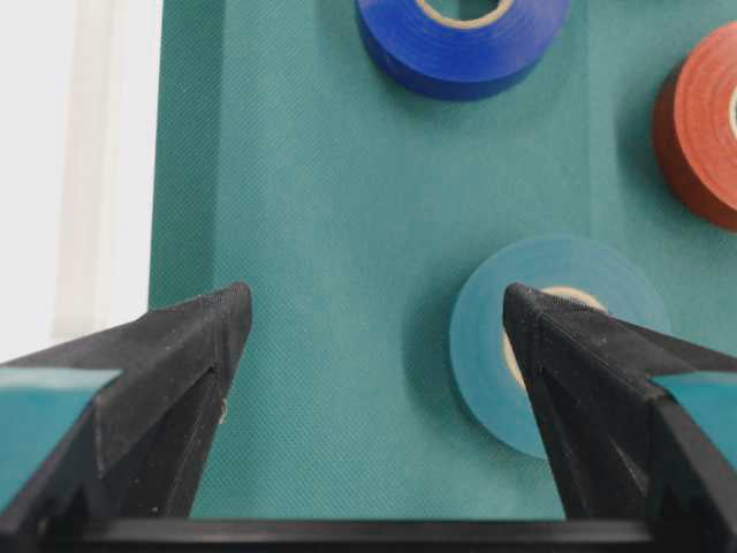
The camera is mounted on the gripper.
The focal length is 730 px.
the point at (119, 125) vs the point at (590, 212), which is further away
The point at (590, 212)
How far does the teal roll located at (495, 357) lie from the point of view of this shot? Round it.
About 23 cm
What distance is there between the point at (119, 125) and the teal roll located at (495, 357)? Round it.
About 13 cm
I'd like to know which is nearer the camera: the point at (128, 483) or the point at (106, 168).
The point at (128, 483)
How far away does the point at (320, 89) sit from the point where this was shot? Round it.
About 26 cm
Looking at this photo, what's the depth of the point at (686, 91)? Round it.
About 24 cm
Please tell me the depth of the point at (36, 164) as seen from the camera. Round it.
About 25 cm
